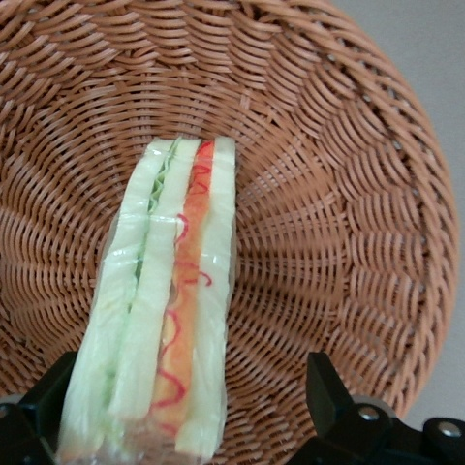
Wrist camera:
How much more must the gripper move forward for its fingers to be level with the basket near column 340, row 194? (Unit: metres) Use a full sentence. Ignoring sideways offset, the basket near column 340, row 194 is ahead of the fingertips along the tool axis by 0.059 m.
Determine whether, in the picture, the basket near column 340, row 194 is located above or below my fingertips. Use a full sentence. The basket near column 340, row 194 appears above the fingertips in the picture.
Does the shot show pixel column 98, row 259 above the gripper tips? Yes.
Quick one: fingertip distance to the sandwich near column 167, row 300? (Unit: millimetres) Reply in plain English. Straight-line range from the fingertips to the sandwich near column 167, row 300: 39 mm.
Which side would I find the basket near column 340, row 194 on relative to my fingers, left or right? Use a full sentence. In the photo, the basket near column 340, row 194 is found to the right of the gripper.
